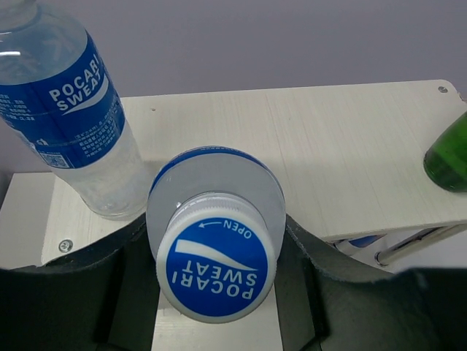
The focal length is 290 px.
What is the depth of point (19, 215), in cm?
62.4
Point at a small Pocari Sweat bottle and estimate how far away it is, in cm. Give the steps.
Pixel: (60, 104)
Edges: (15, 131), (113, 87)
Apparent size = sqrt((113 - 15)**2 + (131 - 87)**2) = 107 px
Physical size ~ 5.9 cm
Distance = focal length * physical size / apparent size = 290 * 5.9 / 107 = 16.0 cm
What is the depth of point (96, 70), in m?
0.156
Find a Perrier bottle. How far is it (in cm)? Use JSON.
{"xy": [445, 162], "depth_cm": 28.7}
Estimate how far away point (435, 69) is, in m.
0.491
